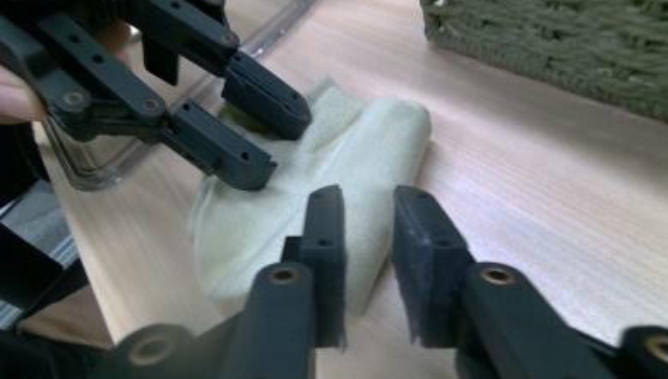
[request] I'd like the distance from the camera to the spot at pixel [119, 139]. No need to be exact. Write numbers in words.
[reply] twenty-three centimetres
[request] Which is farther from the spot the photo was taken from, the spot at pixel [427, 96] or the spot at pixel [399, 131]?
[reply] the spot at pixel [427, 96]
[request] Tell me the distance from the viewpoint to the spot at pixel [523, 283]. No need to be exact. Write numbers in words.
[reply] six centimetres
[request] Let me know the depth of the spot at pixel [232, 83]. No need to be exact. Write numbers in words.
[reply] sixteen centimetres
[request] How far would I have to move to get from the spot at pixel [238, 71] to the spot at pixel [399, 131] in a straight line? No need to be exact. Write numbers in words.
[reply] seven centimetres
